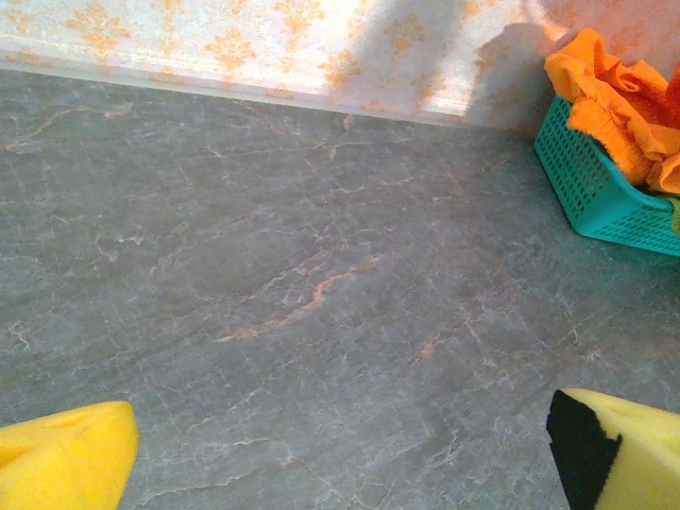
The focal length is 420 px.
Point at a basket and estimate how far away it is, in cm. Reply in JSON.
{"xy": [606, 209], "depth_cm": 51.5}
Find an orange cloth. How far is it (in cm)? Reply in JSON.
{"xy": [627, 106], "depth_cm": 49.8}
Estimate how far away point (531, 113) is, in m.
0.701
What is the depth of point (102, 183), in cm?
37.8
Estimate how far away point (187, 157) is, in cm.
42.9
